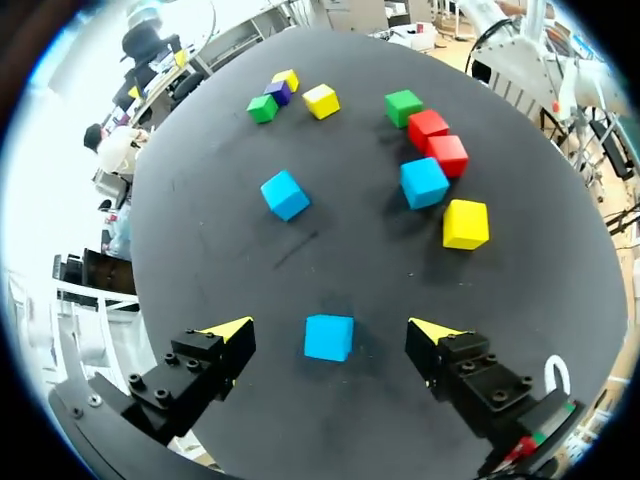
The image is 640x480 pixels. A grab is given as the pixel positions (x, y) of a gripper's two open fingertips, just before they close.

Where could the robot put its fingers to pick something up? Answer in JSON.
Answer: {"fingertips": [[404, 160], [430, 224]]}

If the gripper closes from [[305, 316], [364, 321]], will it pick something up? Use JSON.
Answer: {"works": true}

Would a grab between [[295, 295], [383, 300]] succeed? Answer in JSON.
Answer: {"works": false, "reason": "misses"}

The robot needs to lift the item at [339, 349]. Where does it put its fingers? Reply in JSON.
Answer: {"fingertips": [[302, 331], [366, 336]]}

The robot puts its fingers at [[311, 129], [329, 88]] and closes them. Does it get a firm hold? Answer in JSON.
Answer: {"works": true}

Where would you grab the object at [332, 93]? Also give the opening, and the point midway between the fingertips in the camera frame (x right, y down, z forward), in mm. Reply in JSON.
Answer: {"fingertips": [[304, 116], [341, 97]], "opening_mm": 55, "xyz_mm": [-8, -176, 227]}

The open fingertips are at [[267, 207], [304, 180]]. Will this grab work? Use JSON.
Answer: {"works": true}

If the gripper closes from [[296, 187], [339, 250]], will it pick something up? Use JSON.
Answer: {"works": false, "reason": "finger_hits_object"}

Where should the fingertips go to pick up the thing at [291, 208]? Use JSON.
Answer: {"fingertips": [[268, 215], [311, 183]]}

